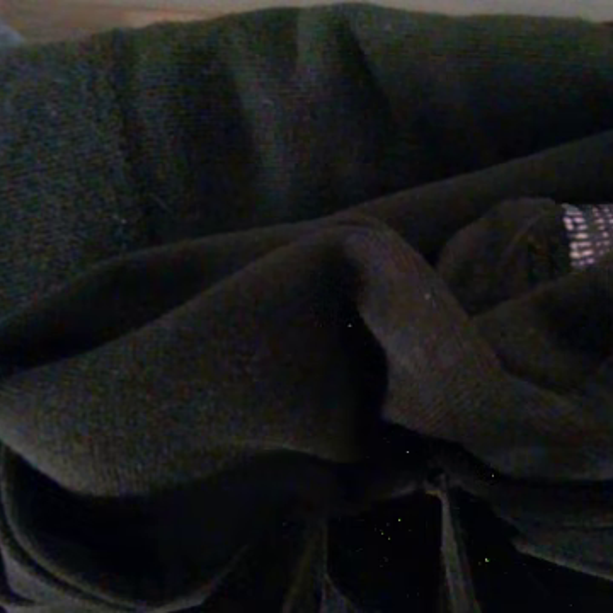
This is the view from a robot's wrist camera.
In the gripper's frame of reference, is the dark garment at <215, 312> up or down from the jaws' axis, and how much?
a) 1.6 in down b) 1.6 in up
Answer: b) 1.6 in up
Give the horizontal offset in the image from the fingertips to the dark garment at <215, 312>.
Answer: 0.7 in left
